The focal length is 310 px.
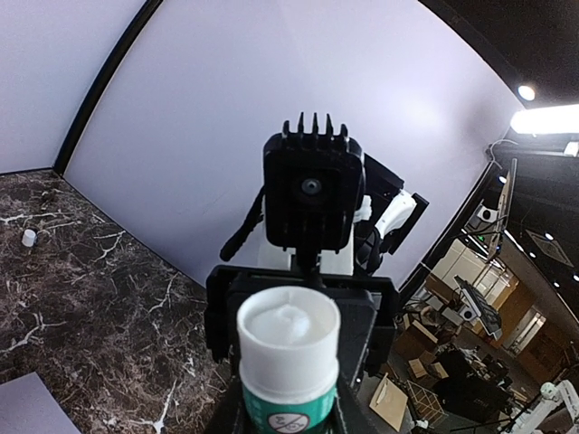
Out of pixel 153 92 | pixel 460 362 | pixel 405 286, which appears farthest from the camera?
pixel 460 362

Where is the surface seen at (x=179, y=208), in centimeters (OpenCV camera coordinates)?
(-26.4, -2.6, 77.3)

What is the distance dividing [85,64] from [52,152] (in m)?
0.27

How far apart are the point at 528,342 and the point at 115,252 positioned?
6.18 m

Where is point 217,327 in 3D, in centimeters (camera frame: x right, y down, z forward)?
(-3.7, 6.2, 16.8)

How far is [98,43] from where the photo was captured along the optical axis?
0.61 m

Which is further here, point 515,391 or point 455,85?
point 515,391

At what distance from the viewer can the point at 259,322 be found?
61 millimetres

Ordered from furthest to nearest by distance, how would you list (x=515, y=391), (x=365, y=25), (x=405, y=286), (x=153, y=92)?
(x=515, y=391)
(x=405, y=286)
(x=153, y=92)
(x=365, y=25)

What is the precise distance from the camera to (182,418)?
372 mm

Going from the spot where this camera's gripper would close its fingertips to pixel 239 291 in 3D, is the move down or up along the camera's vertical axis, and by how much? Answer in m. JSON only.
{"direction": "up", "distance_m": 0.020}

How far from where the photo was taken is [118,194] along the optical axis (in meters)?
0.78

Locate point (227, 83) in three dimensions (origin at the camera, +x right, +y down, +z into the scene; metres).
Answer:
(-0.134, -0.331, 0.708)

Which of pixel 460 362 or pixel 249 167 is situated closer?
pixel 249 167

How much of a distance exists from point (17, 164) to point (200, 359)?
654 mm

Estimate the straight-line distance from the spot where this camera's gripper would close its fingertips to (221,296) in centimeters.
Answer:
8.0

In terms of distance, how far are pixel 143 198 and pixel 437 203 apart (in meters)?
0.77

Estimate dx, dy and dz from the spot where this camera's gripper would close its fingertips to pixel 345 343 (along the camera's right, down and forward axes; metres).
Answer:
(0.024, -0.002, 0.027)

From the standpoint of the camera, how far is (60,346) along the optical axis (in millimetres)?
334

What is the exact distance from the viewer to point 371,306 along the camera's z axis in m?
0.13

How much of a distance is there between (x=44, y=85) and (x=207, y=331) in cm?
72.4

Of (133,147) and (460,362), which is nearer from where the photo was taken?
(133,147)

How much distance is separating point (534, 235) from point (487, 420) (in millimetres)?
2976

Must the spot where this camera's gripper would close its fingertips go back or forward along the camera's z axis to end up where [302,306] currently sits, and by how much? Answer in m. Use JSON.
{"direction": "back", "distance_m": 0.028}

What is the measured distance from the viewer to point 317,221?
0.13m

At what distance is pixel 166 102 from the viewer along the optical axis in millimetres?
723

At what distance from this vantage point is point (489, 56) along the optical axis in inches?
72.66
